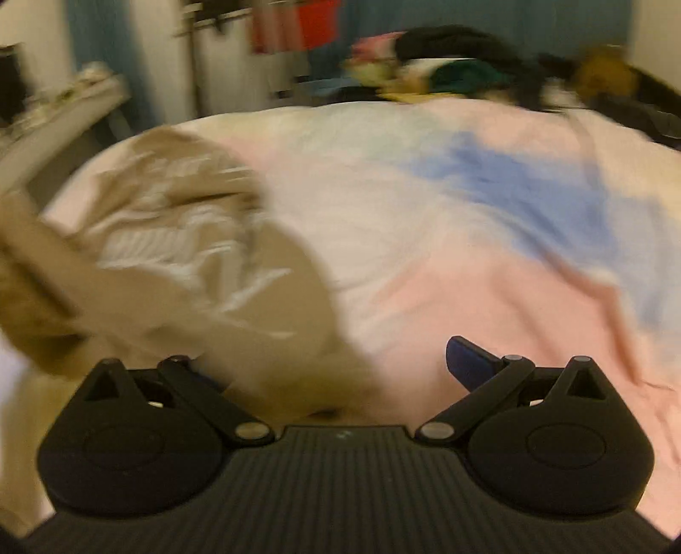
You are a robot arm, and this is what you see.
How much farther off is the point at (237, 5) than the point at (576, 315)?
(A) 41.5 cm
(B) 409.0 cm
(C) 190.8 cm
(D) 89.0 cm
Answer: D
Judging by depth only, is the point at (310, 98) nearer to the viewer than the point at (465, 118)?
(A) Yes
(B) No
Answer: B
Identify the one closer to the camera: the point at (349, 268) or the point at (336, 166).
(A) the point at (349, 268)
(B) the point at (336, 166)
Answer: A
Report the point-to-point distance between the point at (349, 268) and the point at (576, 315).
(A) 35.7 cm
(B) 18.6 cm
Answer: B
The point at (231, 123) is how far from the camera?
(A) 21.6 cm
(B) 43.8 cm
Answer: B
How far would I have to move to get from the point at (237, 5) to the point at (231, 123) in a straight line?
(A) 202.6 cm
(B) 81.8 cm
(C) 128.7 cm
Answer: C
